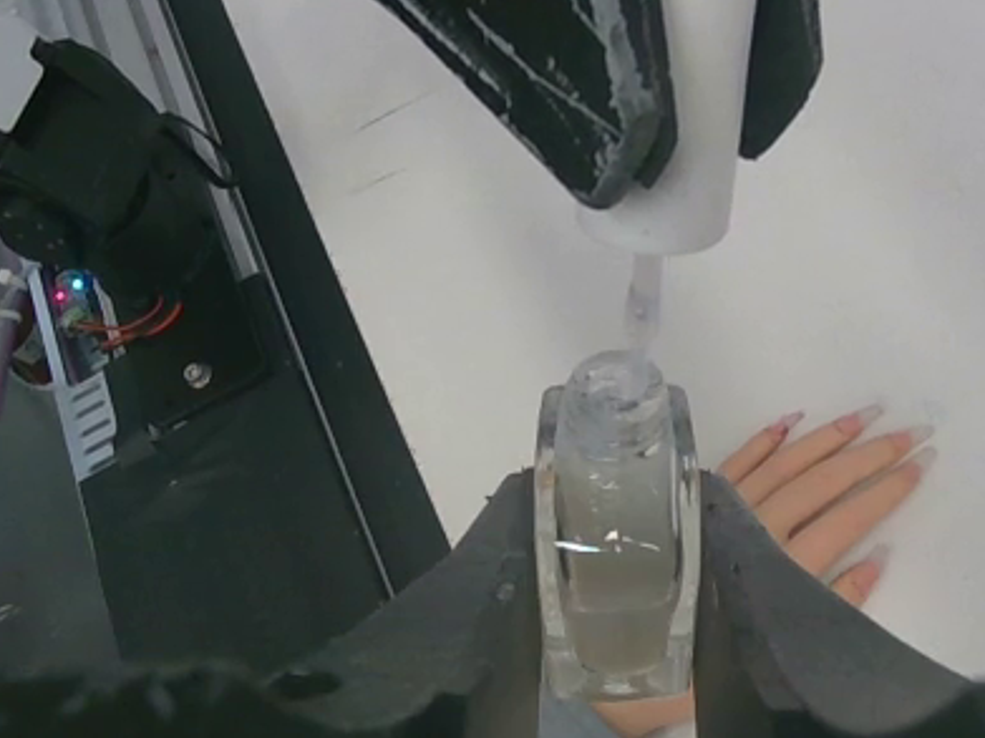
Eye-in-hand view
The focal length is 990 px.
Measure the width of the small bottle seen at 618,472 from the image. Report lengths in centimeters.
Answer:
1.9
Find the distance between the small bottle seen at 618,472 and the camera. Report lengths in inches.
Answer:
4.5
